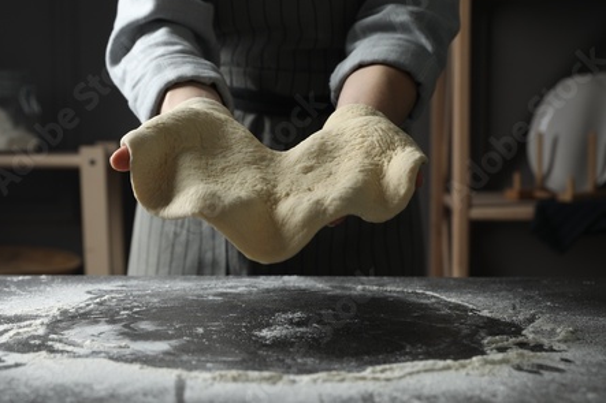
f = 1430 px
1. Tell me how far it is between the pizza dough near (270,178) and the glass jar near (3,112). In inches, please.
55.8 inches
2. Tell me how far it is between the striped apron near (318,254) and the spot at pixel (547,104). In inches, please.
44.9 inches
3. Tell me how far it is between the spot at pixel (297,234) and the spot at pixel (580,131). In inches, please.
59.5 inches
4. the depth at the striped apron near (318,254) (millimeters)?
1919 millimeters
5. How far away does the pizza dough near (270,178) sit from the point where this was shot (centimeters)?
155.2 centimeters
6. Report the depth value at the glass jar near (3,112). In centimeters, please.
286.0 centimeters
